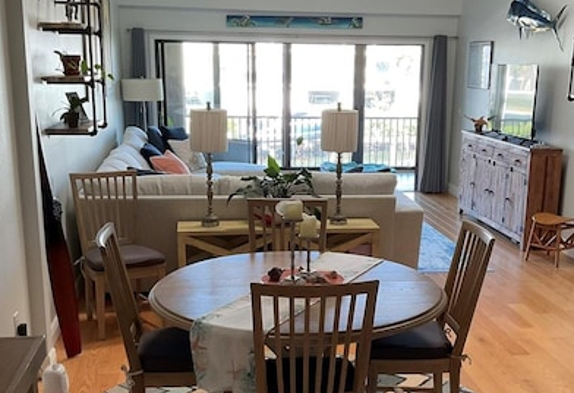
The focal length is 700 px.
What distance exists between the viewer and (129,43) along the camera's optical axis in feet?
28.9

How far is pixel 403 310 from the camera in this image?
2.62 metres

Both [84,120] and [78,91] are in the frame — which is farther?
[78,91]

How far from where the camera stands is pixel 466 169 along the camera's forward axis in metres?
7.78

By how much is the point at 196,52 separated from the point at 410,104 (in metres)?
3.01

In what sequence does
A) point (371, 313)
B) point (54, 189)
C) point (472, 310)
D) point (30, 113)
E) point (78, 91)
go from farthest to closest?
point (78, 91) > point (54, 189) > point (30, 113) > point (472, 310) > point (371, 313)

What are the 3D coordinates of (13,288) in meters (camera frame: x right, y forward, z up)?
(-1.32, 3.46, -0.45)

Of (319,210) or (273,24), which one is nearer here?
(319,210)

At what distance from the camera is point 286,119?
9514 mm

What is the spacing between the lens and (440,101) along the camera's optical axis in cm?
914

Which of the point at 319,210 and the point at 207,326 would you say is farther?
the point at 319,210

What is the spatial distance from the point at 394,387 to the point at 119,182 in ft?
8.45

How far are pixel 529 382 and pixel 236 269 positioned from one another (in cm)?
171

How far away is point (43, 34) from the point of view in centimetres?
464

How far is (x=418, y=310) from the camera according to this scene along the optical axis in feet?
8.62

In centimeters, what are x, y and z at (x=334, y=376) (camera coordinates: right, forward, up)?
(16, 236, -61)

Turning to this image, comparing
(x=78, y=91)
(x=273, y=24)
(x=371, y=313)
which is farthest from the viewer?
(x=273, y=24)

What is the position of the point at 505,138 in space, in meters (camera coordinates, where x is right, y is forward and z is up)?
(2.18, 6.95, 0.58)

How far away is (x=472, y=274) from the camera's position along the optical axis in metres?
2.86

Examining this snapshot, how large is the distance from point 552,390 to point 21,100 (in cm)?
304

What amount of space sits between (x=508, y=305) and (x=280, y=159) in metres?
5.32

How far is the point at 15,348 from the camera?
1.67m

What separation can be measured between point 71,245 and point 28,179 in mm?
1389
